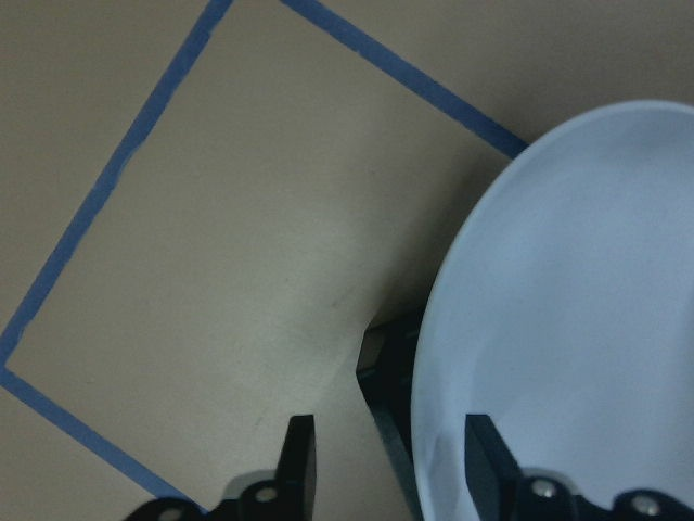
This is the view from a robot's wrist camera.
> Give the depth of the spot at [360, 493] relative to the camera. Round it. Answer in a sentence.
Measured from the camera, the spot at [360, 493] is 0.24 meters away.
> What's the camera depth reading for the spot at [407, 274]? Round it. Answer in a sentence.
From the lens, the spot at [407, 274] is about 0.24 meters away.
> What's the distance to the spot at [184, 180] from the camera position? Round it. Answer in a sentence.
The photo places the spot at [184, 180] at a depth of 0.24 meters.
> Could you estimate how far the spot at [377, 113] is from the camera? Round it. Answer in a sentence.
The camera is separated from the spot at [377, 113] by 0.23 meters.
> How much distance separates the camera from the spot at [154, 168]? Round it. Answer in a sentence.
The spot at [154, 168] has a depth from the camera of 0.24 meters.
> Is distance camera to the spot at [227, 103] smaller than 0.098 meters? (yes/no)
no
